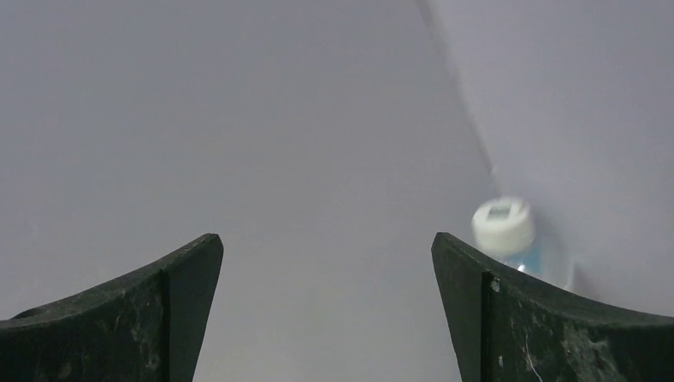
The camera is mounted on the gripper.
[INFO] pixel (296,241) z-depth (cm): 21.3
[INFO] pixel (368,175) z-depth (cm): 20.9
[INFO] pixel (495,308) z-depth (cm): 9.0
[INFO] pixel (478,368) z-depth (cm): 10.2
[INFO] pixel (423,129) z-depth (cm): 20.6
